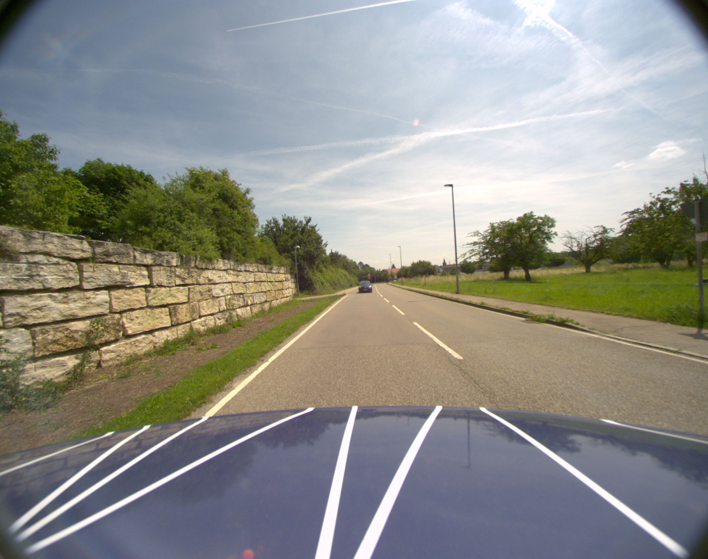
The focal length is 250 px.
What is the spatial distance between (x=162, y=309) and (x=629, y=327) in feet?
39.6

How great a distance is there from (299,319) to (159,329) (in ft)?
16.8

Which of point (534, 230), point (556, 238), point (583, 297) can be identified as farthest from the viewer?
point (534, 230)

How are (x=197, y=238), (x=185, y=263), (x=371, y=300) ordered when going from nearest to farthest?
(x=185, y=263), (x=197, y=238), (x=371, y=300)

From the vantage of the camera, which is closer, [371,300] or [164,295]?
[164,295]

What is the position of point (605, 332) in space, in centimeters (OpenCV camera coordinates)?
(630, 125, 628)

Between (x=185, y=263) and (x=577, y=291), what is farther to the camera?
(x=577, y=291)

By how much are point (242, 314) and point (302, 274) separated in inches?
622

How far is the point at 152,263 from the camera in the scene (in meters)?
6.16

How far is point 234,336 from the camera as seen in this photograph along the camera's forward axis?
832 centimetres

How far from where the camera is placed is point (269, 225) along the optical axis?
2734 centimetres

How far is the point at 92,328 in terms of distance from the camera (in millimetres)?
4614

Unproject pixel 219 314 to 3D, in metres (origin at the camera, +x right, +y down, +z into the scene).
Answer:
(-4.88, 1.14, 8.93)

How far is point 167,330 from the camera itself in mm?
6481

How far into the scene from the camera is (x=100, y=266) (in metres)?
4.98

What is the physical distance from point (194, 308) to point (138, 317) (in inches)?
71.8

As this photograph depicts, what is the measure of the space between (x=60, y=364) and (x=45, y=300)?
1102 mm

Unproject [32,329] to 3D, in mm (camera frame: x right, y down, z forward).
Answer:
(-5041, 737, 3883)

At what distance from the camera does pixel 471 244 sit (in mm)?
33548

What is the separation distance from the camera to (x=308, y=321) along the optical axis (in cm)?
990

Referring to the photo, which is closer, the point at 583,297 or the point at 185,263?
the point at 185,263

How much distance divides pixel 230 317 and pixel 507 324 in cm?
987

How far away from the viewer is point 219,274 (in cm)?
933
